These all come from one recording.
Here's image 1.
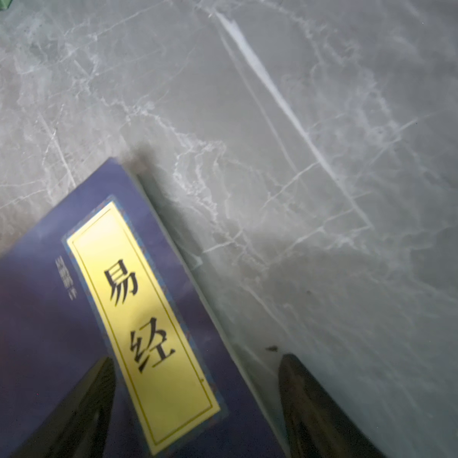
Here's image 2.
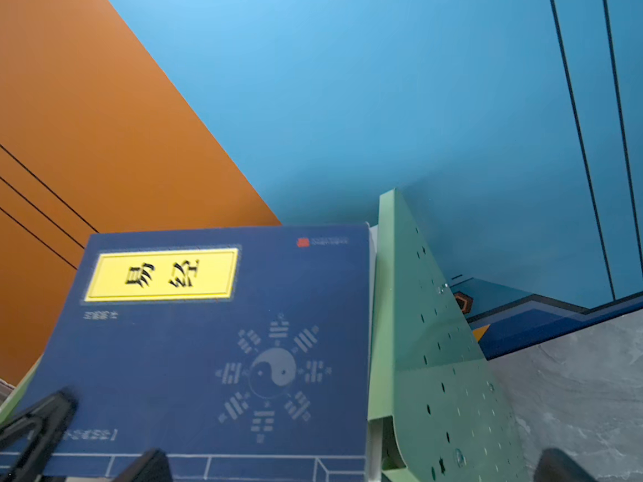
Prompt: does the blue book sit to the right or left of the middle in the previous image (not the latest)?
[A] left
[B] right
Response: A

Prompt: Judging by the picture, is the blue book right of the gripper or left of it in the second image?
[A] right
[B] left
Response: B

